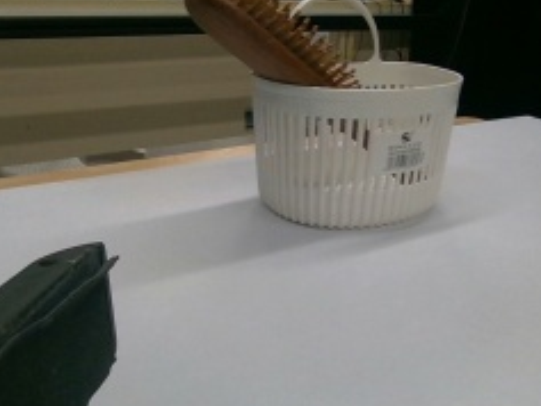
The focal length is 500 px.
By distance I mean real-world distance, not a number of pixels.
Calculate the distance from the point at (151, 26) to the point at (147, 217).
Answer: about 87.6 centimetres
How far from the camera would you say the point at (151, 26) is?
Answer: about 113.5 centimetres
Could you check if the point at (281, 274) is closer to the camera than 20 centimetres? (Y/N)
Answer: N
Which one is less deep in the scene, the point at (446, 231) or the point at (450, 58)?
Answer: the point at (446, 231)
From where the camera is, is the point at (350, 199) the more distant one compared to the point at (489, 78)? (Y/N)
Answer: N
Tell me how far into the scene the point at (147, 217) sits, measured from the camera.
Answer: about 37.7 centimetres
